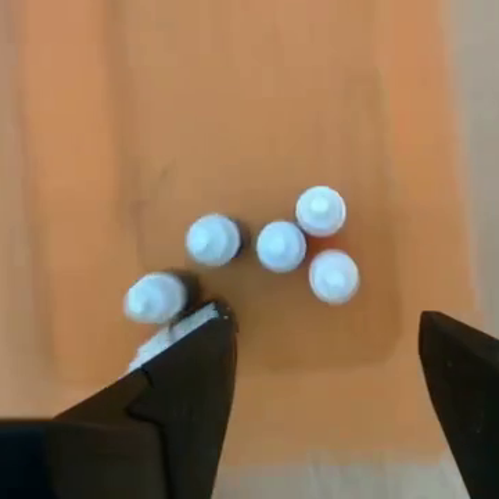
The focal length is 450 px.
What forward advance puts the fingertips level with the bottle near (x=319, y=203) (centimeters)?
6.6 centimeters
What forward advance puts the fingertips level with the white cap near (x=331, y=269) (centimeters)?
5.9 centimeters
